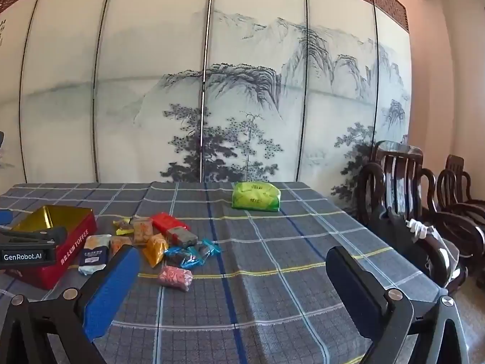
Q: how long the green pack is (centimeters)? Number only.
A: 13.6
